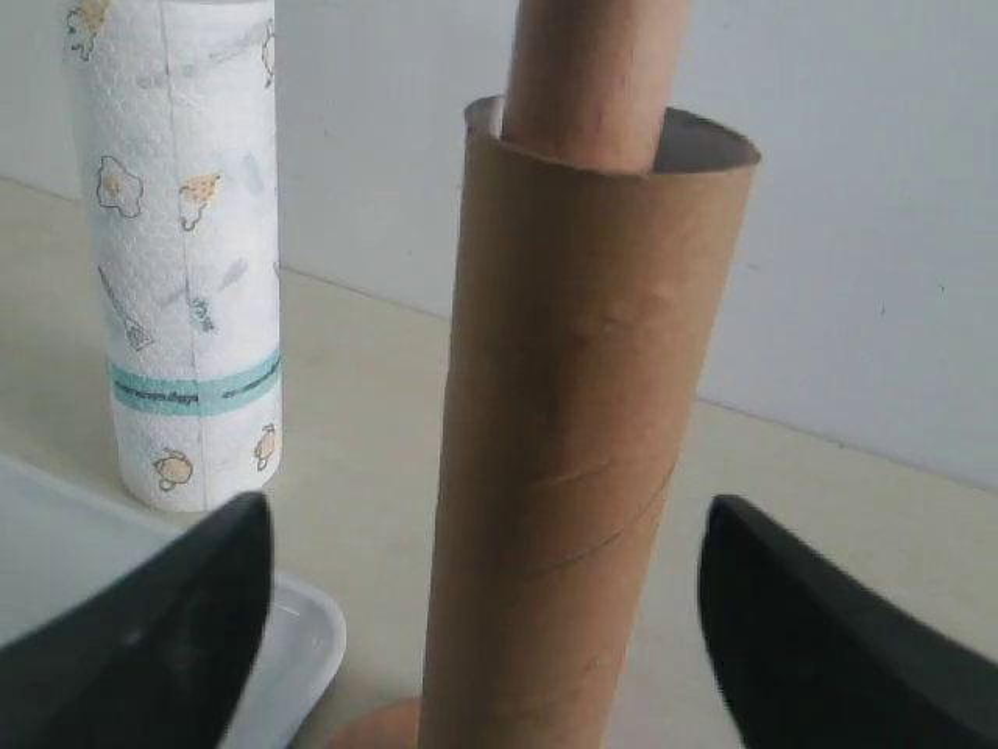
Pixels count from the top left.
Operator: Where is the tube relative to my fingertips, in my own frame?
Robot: right by 15 millimeters / up by 10 millimeters / forward by 18 millimeters
